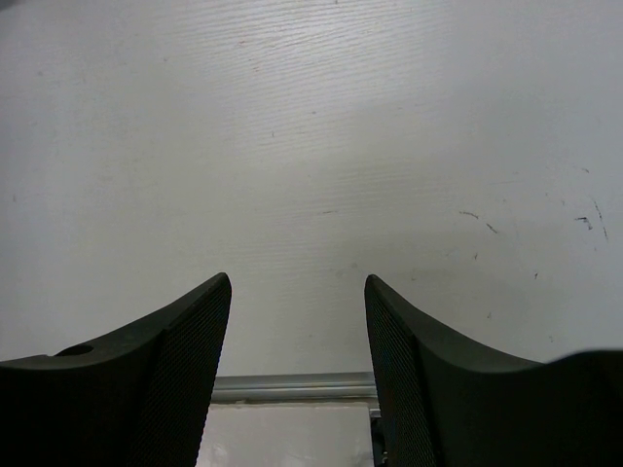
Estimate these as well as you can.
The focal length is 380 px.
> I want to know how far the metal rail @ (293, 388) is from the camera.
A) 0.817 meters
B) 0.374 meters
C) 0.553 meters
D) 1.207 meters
B)
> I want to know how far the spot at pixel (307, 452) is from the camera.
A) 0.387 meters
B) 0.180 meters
A)
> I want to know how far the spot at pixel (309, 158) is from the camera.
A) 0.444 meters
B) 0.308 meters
B)
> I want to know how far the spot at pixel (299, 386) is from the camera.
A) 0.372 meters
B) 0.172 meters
A)
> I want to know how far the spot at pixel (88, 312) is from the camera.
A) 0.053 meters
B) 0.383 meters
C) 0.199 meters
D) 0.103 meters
B)
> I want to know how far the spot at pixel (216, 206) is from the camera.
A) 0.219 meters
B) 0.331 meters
B)
